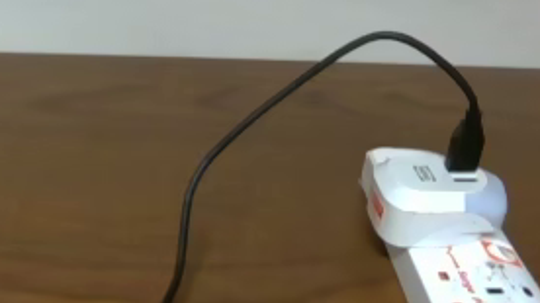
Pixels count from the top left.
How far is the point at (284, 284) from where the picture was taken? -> 14.1 inches.
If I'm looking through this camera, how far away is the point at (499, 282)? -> 13.1 inches.
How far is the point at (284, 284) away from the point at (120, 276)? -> 3.6 inches.
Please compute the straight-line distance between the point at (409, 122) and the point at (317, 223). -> 6.8 inches.
